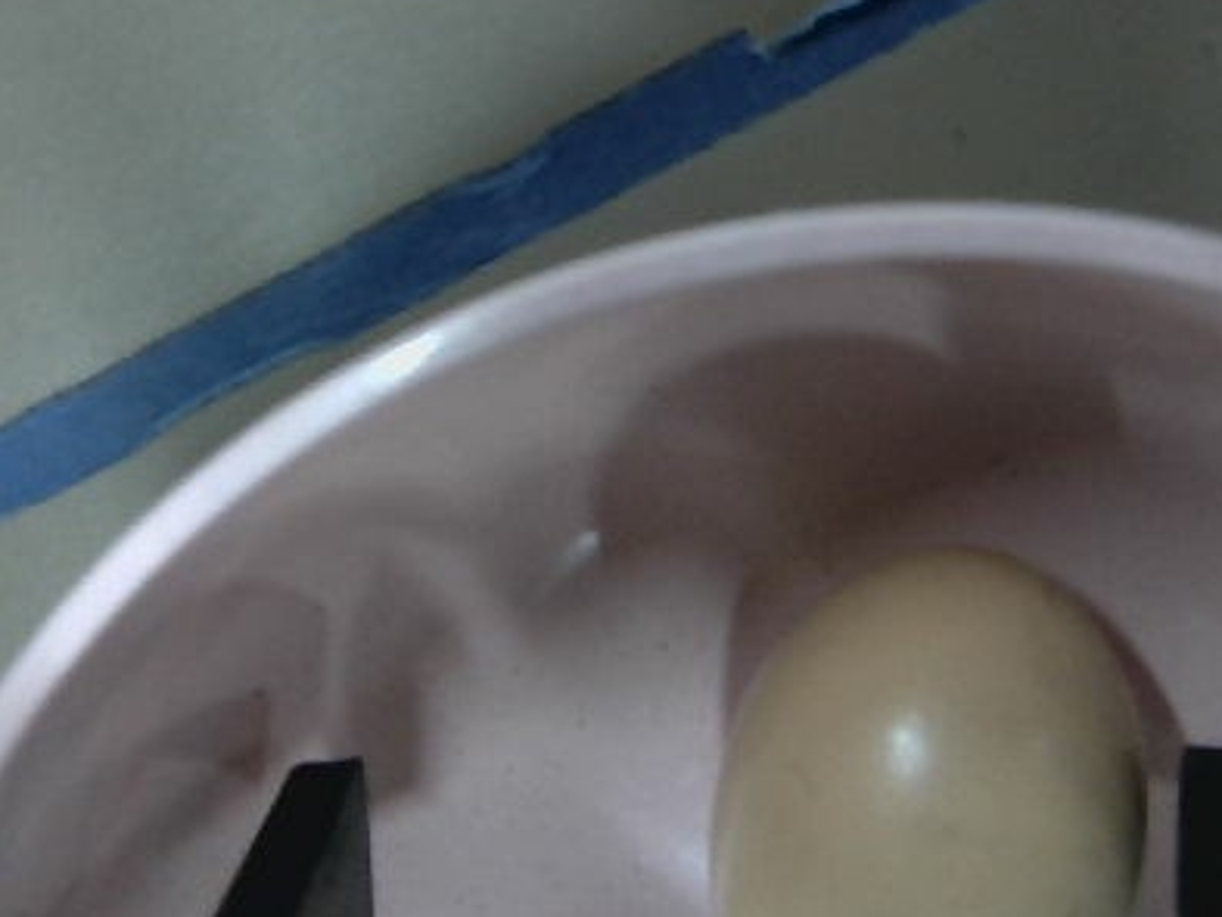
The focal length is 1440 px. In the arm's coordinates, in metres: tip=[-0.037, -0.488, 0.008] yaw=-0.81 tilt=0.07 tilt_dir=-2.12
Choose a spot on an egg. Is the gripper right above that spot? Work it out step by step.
Egg: at (931, 809)
Going straight down, the gripper lands at: (763, 803)
Error right in the image ≈ 0.013 m
Error up in the image ≈ 0.012 m
Image right, in the arm's axes = (cos(yaw), sin(yaw)) = (cos(-0.81), sin(-0.81)) = (0.689, -0.724)
Image up, in the arm's axes = (-sin(yaw), cos(yaw)) = (0.724, 0.689)
Move = error right · image right + error up · image up = 0.013 · (0.689, -0.724) + 0.012 · (0.724, 0.689) = (0.018, -0.001) m
Target = tip + move = (-0.037, -0.488) + (0.018, -0.001) = (-0.019, -0.489) m
Length of the move = √(0.018² + (-0.001)²) = 0.018 m
Lined up (within 0.02 m)? 0.018 < 0.02, so yes
